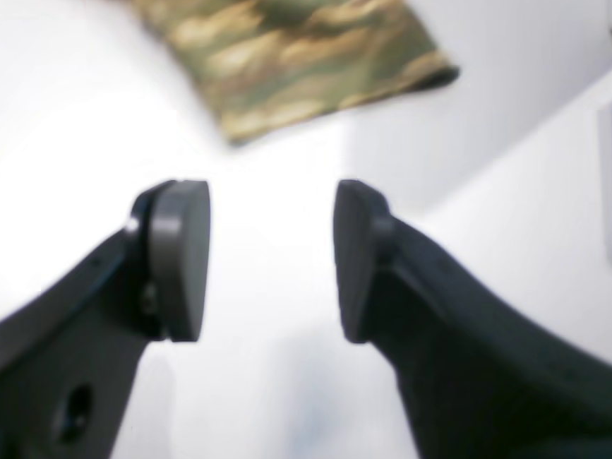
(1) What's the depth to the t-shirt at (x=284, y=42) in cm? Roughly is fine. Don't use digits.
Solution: twenty-six centimetres
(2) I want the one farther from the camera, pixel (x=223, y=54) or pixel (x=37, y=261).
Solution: pixel (x=223, y=54)
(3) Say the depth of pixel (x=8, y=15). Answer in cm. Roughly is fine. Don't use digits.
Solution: twenty-three centimetres
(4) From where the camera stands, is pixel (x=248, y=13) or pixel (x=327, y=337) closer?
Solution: pixel (x=327, y=337)
